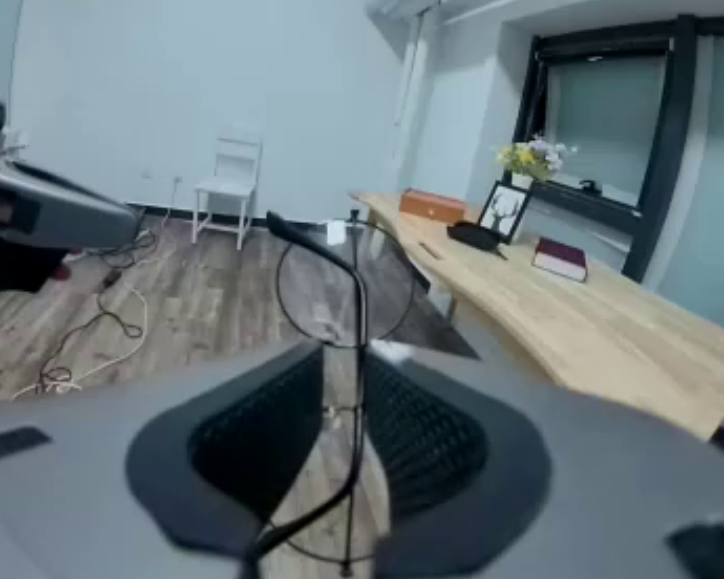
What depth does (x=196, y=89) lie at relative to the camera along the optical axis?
1.895m

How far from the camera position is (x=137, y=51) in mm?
1618

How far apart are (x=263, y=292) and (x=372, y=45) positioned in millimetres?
2078

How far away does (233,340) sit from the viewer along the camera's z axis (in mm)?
1462

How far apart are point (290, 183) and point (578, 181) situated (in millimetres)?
2086

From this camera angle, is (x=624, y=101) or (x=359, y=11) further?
(x=359, y=11)

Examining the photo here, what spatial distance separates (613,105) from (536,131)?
0.520 metres

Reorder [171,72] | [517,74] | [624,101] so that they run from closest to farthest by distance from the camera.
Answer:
1. [624,101]
2. [517,74]
3. [171,72]

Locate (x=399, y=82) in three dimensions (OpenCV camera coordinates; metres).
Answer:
(0.330, -1.688, 2.223)

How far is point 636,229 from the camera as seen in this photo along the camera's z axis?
1.086 m

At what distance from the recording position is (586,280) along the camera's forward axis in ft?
2.811

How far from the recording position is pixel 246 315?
64.62 inches

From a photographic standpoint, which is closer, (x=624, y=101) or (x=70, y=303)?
(x=624, y=101)

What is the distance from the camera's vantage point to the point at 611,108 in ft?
3.868

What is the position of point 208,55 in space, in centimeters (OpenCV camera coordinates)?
(-118.6, -168.7, 178.3)

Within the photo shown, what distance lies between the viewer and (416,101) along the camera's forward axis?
6.508ft

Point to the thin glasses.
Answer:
(330,284)

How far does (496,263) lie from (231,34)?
242.2 cm
